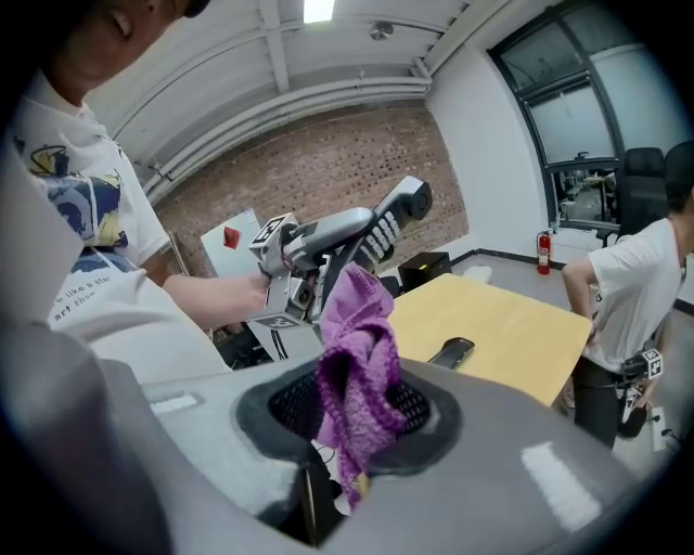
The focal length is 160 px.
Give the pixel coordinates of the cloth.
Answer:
[358, 359]

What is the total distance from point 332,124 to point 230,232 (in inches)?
67.20

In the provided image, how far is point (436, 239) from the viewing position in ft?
7.08

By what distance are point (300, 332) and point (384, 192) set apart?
1831mm

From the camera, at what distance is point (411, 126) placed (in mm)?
1702

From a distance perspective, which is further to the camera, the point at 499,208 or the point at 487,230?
the point at 487,230

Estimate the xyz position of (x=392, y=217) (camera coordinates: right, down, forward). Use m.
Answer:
(0.041, -0.060, 0.166)

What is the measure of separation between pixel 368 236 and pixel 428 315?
18.23 inches

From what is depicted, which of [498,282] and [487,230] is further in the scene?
[487,230]

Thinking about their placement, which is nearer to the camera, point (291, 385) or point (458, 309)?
point (291, 385)

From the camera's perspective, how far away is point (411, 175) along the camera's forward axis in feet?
6.15

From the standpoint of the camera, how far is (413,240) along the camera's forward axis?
2.10 metres

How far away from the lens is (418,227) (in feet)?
6.77

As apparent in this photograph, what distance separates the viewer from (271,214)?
5.529 feet

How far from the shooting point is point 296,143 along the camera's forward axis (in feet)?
5.07

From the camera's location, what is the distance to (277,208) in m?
1.68

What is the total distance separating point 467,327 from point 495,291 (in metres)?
0.22

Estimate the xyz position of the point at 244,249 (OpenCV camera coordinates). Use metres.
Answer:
(-0.870, -0.190, 1.157)
